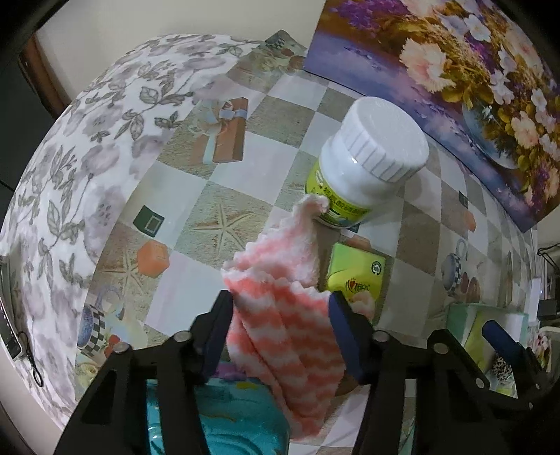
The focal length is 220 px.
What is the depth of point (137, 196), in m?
0.155
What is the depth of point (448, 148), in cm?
23.9
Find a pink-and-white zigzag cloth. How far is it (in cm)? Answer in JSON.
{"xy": [280, 337], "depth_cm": 11.8}
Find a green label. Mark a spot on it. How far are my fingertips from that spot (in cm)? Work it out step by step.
Where the fingertips would meet: at (278, 296), depth ≈ 13.1 cm
Green label: at (343, 214), depth ≈ 14.4 cm
Forward = object depth − fingertip depth = 14.4 − 13.1 = 1.3 cm
Right of the fingertips ≈ 4.5 cm
Down from the fingertips ≈ -5.3 cm
Straight-line distance = √(forward² + right² + down²) = √(1.3² + 4.5² + (-5.3)²) = 7.1 cm
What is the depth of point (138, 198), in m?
0.155
